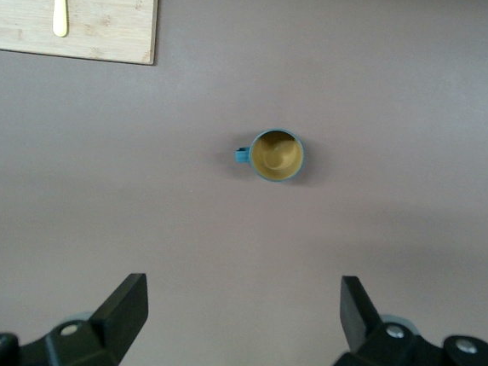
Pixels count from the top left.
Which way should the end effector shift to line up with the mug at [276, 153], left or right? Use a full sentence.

In the photo, the mug at [276, 153] is found to the right of the gripper.

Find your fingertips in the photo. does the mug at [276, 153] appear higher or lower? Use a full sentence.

In the photo, the mug at [276, 153] appears higher than the fingertips.

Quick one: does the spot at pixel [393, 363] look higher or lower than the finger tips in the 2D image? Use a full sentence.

The spot at pixel [393, 363] is lower in the 2D image.

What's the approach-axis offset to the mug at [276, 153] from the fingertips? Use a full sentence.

The approach-axis offset between the TCP and the mug at [276, 153] is 44 cm.

